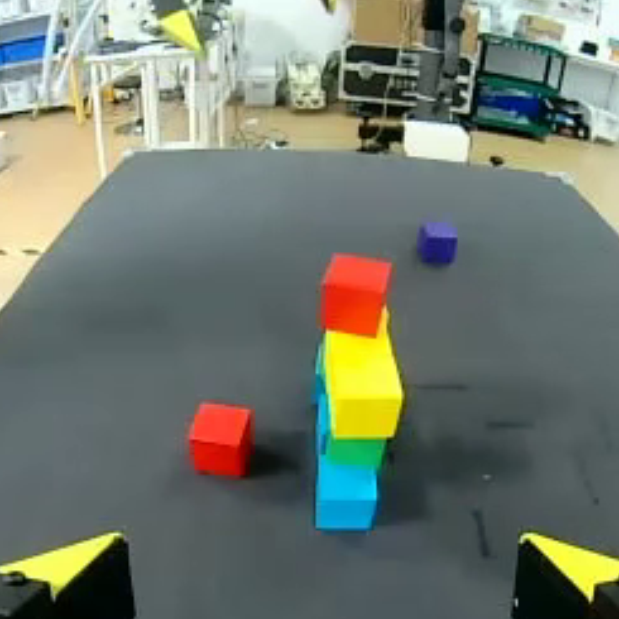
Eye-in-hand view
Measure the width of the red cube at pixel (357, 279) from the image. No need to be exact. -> 3 cm.
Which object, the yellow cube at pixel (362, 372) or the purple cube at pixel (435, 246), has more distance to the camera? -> The purple cube.
